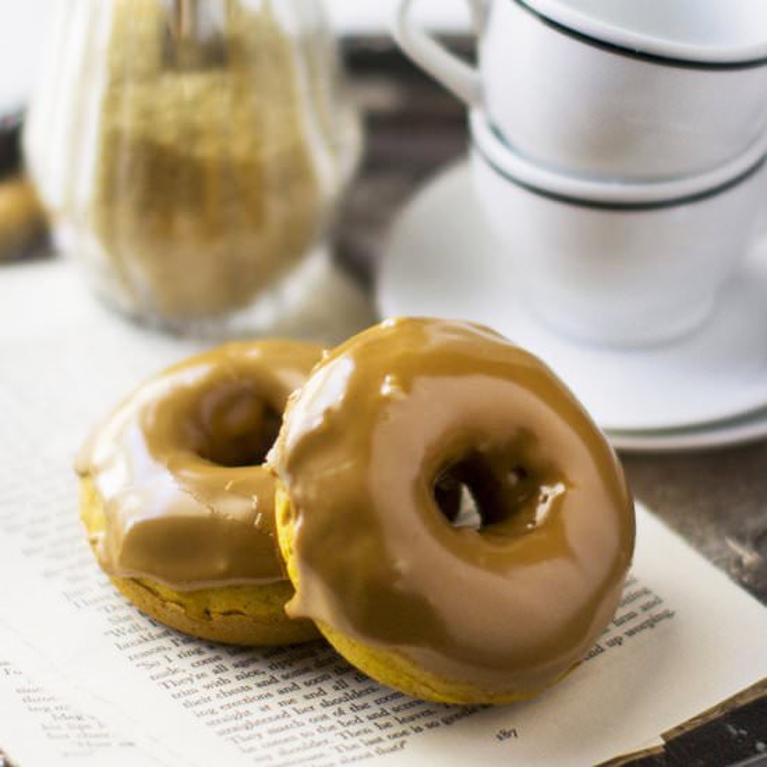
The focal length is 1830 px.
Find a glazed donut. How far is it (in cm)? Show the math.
Location: (416, 532)
Opposite edges: (352, 339), (547, 685)
Span in pixels = √((547 - 352)² + (685 - 339)²) = 397 px
Actual span ≈ 7.8 cm
Depth = focal length × actual span / span in pixels = 1830 × 7.8 / 397 = 36.0 cm
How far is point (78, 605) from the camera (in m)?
0.40
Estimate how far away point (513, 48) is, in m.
0.43
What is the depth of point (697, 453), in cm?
46.4
